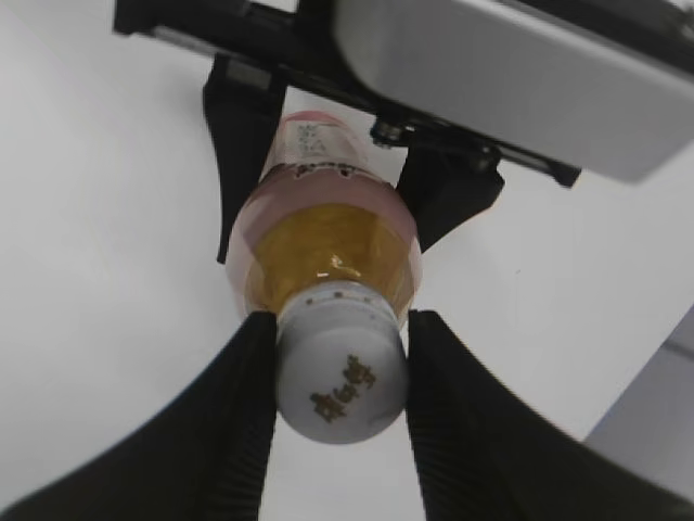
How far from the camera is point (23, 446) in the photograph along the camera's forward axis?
0.297m

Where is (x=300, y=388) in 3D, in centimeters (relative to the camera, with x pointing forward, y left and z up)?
(11.9, 1.1, -3.3)

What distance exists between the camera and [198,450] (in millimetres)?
70

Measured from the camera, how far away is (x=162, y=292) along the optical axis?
314mm

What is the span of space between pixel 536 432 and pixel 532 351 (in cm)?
37.6

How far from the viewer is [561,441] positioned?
0.072 meters

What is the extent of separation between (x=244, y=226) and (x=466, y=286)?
257 millimetres

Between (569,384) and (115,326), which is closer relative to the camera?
(115,326)

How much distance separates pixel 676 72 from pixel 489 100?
1.28 inches

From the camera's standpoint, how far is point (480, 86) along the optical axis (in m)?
0.102

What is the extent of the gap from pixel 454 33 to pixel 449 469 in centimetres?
7.3

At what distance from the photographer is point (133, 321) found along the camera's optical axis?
1.019 ft

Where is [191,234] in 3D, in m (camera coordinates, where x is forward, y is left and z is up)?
(0.315, 0.094, 0.004)

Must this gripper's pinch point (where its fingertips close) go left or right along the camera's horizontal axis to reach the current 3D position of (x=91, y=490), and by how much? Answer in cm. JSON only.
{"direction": "left", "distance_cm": 2.8}

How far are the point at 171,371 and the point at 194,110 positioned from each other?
0.512 ft

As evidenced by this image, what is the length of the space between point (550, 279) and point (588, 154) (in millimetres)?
332

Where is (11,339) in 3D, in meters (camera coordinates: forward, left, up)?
(0.288, 0.181, -0.053)

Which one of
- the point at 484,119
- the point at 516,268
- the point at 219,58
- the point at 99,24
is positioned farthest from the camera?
the point at 516,268

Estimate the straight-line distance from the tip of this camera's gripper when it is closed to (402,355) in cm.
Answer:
1.4

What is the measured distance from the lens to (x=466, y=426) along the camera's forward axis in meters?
0.076

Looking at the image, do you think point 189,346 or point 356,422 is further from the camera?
point 189,346

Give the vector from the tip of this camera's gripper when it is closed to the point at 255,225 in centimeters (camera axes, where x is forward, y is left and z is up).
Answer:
(4.5, 2.8, 3.0)

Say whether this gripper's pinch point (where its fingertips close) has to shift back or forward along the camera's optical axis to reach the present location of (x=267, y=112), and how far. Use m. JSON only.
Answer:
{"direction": "forward", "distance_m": 0.052}

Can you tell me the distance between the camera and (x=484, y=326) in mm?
405

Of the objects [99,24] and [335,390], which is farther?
[99,24]

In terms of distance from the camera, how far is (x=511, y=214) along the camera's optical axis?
40.0 centimetres

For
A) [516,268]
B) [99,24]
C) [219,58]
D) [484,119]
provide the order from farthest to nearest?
[516,268], [99,24], [219,58], [484,119]
